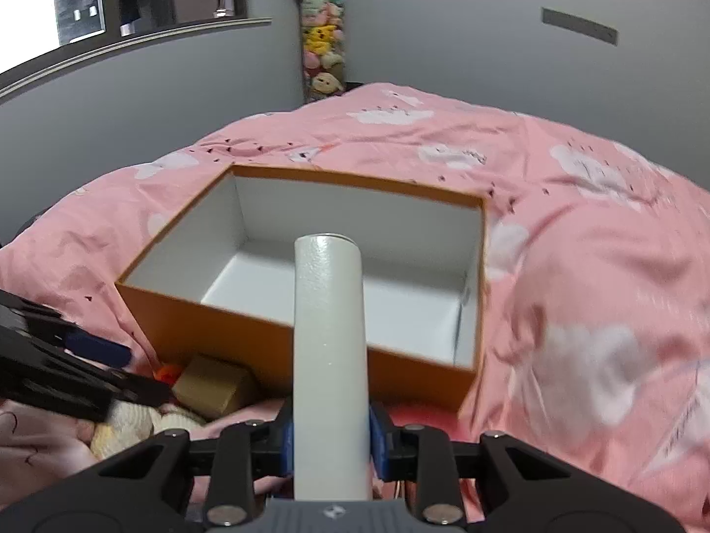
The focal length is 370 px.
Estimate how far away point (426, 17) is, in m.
1.508
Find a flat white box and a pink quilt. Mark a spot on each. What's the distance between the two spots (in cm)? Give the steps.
Flat white box: pixel (328, 354), depth ≈ 12.7 cm
Pink quilt: pixel (588, 285), depth ≈ 27.9 cm
Gap across the image ≈ 23.7 cm
Depth gap = 27.9 - 12.7 = 15.2 cm
Straight-line distance = √(gap across the image² + depth gap²) = √(23.7² + 15.2²) = 28.2 cm
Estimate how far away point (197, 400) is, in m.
0.279
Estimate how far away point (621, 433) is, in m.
0.202
